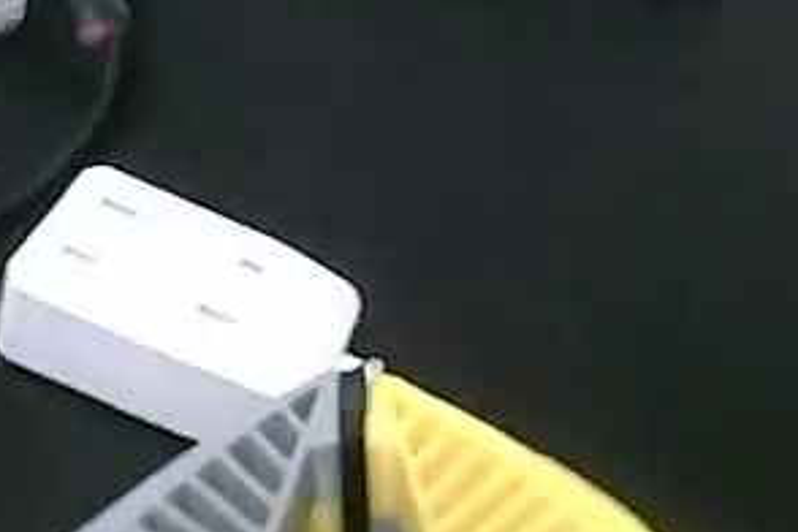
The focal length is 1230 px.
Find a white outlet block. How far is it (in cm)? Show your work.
Pixel: (175, 308)
Endpoints: (131, 413), (218, 214)
Size in the image = sqrt((218 - 131)^2 + (413 - 214)^2) = 217 px
Physical size: about 3.3 cm
Depth = focal length * physical size / size in the image = 1230 * 3.3 / 217 = 18.7 cm
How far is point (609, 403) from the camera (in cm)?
23.1
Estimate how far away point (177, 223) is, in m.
0.193
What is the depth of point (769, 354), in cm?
25.6
